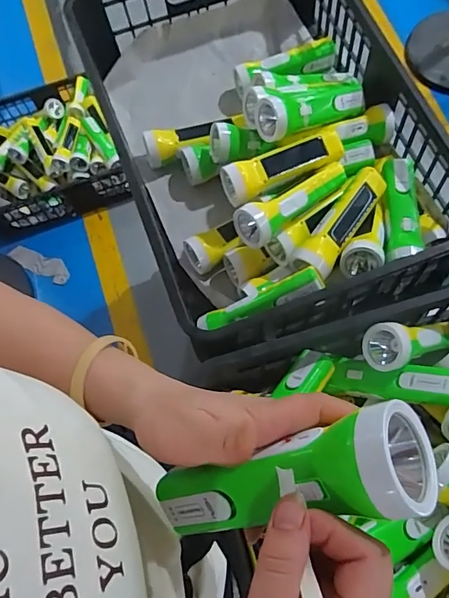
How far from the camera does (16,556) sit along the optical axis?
6.47 inches

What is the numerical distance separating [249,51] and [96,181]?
0.824 m

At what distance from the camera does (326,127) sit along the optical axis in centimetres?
68.1

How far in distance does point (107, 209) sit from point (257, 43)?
2.841 ft

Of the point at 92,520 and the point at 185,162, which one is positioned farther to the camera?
the point at 185,162

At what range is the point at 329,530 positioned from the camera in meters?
0.192

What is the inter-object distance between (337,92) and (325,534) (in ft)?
2.206

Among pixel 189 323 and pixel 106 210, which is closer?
pixel 189 323

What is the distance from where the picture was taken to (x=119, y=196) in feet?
5.280

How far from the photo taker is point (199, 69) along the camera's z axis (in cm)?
89.1

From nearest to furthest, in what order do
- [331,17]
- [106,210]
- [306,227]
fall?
[306,227] → [331,17] → [106,210]

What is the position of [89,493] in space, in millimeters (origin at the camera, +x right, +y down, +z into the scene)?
(-59, 87, 200)

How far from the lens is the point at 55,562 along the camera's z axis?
17.2 cm

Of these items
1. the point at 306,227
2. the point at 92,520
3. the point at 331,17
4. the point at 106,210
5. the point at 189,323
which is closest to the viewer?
the point at 92,520

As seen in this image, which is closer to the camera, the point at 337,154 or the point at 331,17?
the point at 337,154

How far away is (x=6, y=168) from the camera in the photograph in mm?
1602

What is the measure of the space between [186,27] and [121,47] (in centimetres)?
12.1

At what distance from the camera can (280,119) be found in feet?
2.122

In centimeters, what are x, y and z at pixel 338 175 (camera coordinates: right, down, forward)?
(15.8, -16.6, 64.4)

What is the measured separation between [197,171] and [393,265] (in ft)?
1.191

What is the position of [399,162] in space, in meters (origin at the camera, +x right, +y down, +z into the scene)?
(0.254, -0.194, 0.673)

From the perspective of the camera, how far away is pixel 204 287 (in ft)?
2.256

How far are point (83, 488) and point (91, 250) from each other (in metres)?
1.500
